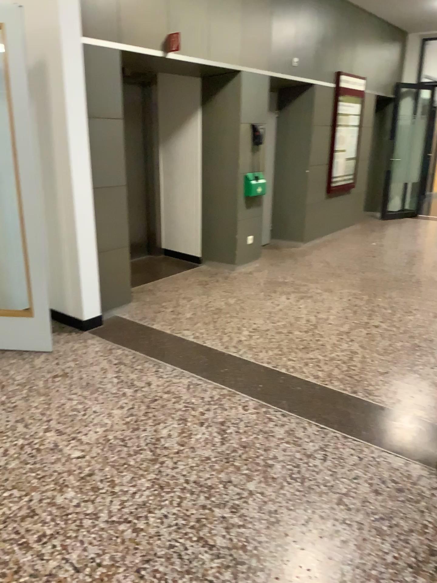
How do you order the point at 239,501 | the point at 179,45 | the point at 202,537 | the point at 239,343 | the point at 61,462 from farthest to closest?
the point at 179,45, the point at 239,343, the point at 61,462, the point at 239,501, the point at 202,537

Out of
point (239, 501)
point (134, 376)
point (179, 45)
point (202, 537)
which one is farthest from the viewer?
point (179, 45)

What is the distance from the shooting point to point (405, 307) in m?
4.42

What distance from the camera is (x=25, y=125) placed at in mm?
3312

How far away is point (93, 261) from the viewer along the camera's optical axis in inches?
145

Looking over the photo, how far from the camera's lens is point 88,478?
2188 mm

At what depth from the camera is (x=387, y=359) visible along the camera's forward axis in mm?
3387

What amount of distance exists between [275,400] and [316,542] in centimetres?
103

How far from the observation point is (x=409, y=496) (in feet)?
6.90

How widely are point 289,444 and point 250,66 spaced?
3.76 metres

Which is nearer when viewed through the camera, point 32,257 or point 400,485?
point 400,485

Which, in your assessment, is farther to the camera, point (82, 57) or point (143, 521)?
point (82, 57)

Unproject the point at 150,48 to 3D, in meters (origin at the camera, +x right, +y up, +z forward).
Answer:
(-0.53, 1.85, 3.78)

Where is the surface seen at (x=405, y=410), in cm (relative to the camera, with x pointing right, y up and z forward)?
(107, -71, 277)

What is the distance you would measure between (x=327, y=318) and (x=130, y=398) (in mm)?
1960

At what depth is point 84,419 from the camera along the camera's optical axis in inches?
103

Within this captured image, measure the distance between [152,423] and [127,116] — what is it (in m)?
2.43

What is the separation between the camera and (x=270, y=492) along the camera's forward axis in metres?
2.13

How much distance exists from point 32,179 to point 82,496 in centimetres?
231

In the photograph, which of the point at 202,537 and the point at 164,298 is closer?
the point at 202,537

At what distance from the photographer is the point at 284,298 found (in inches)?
180

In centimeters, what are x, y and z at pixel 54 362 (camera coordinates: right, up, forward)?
(-110, -52, 327)

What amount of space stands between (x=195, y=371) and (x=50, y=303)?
1.54 m
